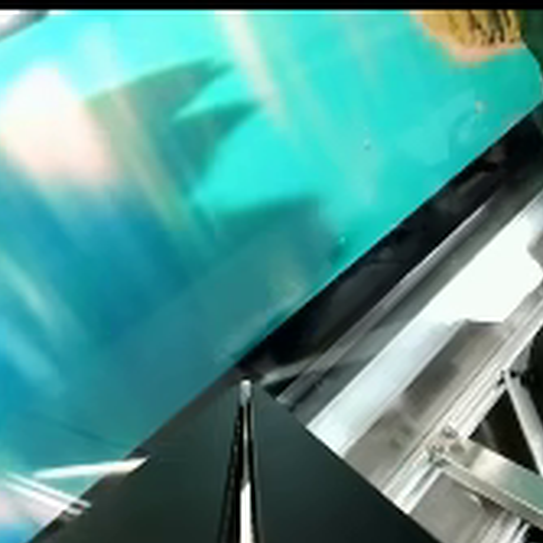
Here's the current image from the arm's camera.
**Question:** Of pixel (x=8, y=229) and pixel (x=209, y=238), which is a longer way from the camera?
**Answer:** Pixel (x=209, y=238)

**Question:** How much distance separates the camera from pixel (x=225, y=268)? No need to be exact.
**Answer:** ~56 cm

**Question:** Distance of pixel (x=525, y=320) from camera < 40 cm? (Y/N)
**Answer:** N

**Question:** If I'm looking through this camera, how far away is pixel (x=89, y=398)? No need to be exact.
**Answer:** ~48 cm

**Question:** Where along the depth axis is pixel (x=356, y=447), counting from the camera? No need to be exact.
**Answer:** ~62 cm

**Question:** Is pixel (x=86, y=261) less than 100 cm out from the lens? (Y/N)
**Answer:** Y

